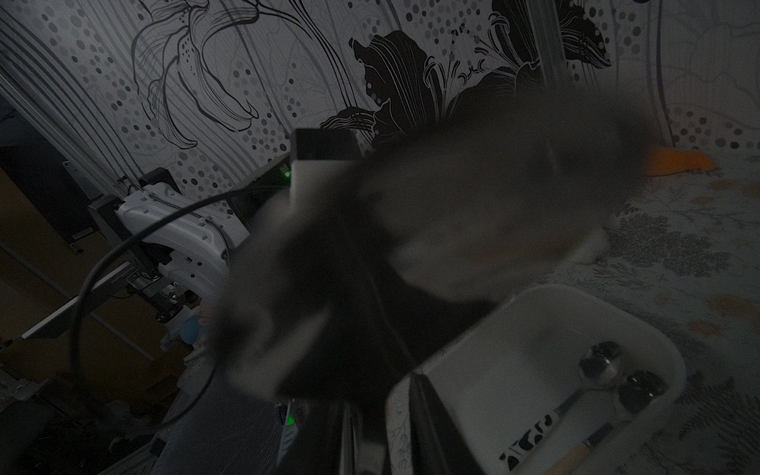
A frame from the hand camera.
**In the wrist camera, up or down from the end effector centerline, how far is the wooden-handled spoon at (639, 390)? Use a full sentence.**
The TCP, moving up or down in the tool frame to center on the wooden-handled spoon at (639, 390), needs to go 14.9 centimetres down.

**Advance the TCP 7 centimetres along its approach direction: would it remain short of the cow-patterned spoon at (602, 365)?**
yes

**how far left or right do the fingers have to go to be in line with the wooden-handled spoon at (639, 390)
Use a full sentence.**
Measured sideways from the fingers, the position of the wooden-handled spoon at (639, 390) is 25.1 centimetres to the right.

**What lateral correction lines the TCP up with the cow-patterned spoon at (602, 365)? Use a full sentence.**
The left/right displacement of the cow-patterned spoon at (602, 365) relative to the tool tip is 24.3 centimetres to the right.

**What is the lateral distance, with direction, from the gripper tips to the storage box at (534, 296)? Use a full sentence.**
The sideways correction needed to align the end effector with the storage box at (534, 296) is 20.7 centimetres to the right.

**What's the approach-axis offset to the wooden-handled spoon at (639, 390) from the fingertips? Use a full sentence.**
The wooden-handled spoon at (639, 390) lies ahead of the gripper tips, along the gripper axis, by 10.7 centimetres.

